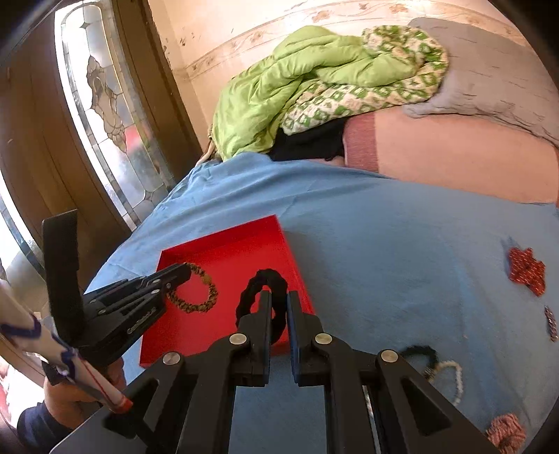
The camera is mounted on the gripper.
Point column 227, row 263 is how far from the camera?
The distance from the camera to point column 227, row 263 is 36.4 centimetres.
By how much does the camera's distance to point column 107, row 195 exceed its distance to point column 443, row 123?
The camera's distance to point column 107, row 195 is greater than its distance to point column 443, row 123 by 38.4 centimetres.
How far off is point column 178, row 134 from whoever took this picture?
Judging by eye, point column 178, row 134 is 98.4 centimetres from the camera.
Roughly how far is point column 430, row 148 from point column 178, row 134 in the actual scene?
Straight-line distance, point column 430, row 148 to point column 178, row 134: 114.5 centimetres.
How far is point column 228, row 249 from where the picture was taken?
Measured from the camera, point column 228, row 249 is 38.9 centimetres away.
